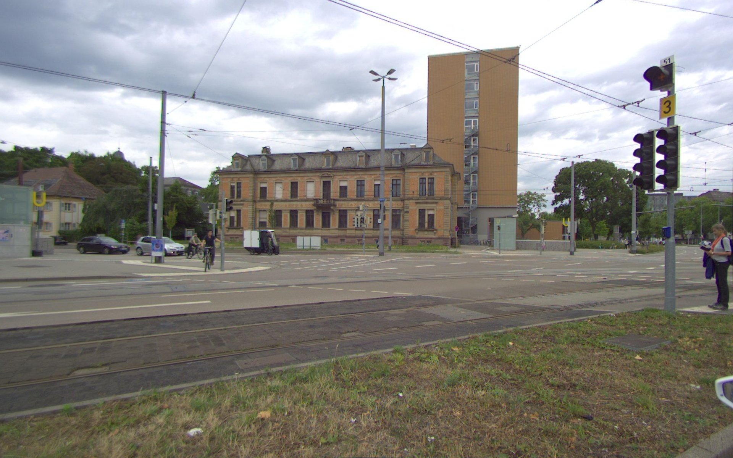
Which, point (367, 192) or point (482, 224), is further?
point (482, 224)

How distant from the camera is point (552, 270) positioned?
57.7 ft

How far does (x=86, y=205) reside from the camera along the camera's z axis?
2324 inches

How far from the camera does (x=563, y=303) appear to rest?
28.4 feet

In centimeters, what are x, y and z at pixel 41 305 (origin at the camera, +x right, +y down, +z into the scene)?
(-662, 144, 758)

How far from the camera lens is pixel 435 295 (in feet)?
30.8

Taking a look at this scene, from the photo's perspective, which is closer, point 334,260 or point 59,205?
point 334,260

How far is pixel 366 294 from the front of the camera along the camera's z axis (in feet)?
29.6

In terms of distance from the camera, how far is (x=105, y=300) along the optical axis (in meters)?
8.19

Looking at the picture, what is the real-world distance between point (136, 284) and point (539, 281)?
12.7 meters

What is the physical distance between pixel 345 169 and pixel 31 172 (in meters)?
57.5

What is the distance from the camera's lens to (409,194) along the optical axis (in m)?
51.5

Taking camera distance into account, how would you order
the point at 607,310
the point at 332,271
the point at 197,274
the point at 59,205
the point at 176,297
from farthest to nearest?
the point at 59,205 > the point at 332,271 > the point at 197,274 > the point at 176,297 > the point at 607,310

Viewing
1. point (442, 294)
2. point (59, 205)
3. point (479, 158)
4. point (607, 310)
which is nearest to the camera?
point (607, 310)

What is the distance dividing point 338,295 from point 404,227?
4284cm

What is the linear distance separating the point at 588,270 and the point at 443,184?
33486 millimetres

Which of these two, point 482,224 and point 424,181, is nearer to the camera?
point 424,181

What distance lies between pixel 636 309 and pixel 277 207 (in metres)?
54.2

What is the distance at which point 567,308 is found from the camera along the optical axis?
791 centimetres

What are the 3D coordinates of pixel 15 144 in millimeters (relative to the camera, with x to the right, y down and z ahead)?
(-68972, -16328, 73244)

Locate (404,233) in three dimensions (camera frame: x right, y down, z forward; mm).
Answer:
(4759, 273, 51537)

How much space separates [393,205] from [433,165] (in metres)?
7.80

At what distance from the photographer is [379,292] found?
31.0 ft
